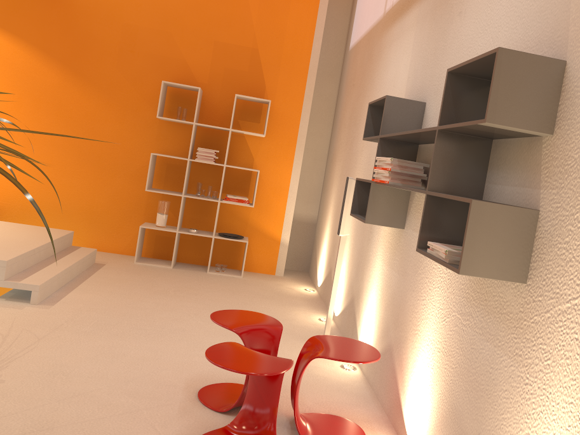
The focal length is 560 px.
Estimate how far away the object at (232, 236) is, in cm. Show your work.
Endpoints: (218, 234), (243, 237)
Actual size ≈ 29.4 cm
Size in the image = √((243 - 218)² + (237 - 234)²) = 25 px
Distance = focal length × actual size / size in the image = 560 × 29.4 / 25 = 658.6 cm
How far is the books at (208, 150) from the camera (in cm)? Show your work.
Endpoints: (197, 148), (219, 151)
Actual size ≈ 24.6 cm
Size in the image = √((219 - 197)² + (151 - 148)²) = 22 px
Distance = focal length × actual size / size in the image = 560 × 24.6 / 22 = 626.2 cm
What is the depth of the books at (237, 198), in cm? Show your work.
Endpoints: (226, 195), (248, 199)
Actual size ≈ 25.3 cm
Size in the image = √((248 - 226)² + (199 - 195)²) = 22 px
Distance = focal length × actual size / size in the image = 560 × 25.3 / 22 = 644.0 cm
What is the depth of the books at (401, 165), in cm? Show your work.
Endpoints: (375, 163), (425, 167)
Actual size ≈ 28.4 cm
Size in the image = √((425 - 375)² + (167 - 163)²) = 50 px
Distance = focal length × actual size / size in the image = 560 × 28.4 / 50 = 318.1 cm
